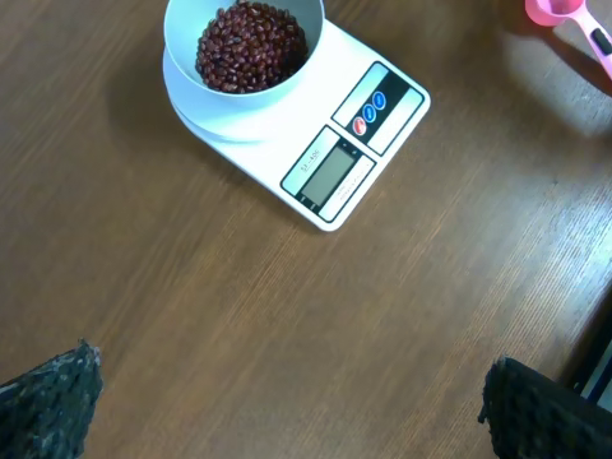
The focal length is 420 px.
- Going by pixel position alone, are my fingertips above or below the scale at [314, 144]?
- below
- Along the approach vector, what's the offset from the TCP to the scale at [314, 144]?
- 27.9 centimeters
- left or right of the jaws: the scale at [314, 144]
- right
